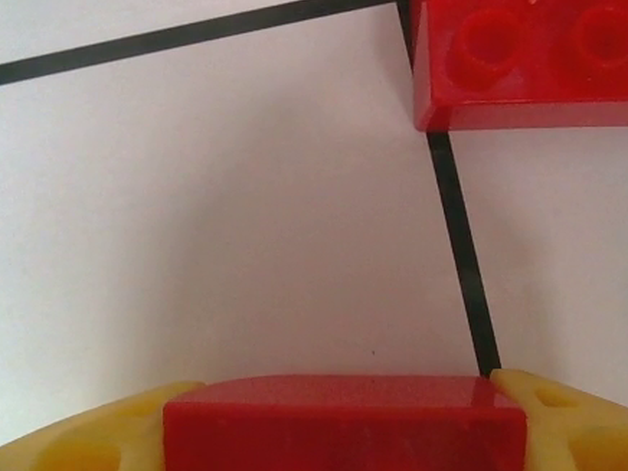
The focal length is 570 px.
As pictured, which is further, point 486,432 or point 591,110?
point 591,110

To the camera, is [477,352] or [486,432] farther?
[477,352]

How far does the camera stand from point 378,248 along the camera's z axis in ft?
0.327

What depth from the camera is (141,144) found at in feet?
0.335

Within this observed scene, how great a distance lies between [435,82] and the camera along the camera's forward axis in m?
0.083

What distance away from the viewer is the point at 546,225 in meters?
0.098

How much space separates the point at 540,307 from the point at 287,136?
0.053m

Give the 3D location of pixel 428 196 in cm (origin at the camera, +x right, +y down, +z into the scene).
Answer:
(2.0, -0.7, 9.9)

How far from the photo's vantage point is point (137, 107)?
0.336ft

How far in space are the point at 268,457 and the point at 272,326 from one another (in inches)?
1.34

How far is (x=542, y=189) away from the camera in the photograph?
99mm

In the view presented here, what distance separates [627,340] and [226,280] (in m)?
0.070

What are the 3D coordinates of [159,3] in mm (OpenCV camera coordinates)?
(-28, -43, 103)

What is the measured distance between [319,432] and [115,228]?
5.5cm

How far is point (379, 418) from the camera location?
67mm

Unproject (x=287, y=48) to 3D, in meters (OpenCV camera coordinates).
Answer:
(-0.005, -0.034, 0.101)

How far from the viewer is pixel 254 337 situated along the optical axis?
0.100 metres

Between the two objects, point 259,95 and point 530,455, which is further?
point 259,95

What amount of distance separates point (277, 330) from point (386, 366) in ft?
0.065

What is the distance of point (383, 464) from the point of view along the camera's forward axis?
0.067 metres

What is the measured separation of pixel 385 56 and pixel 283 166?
0.089 ft
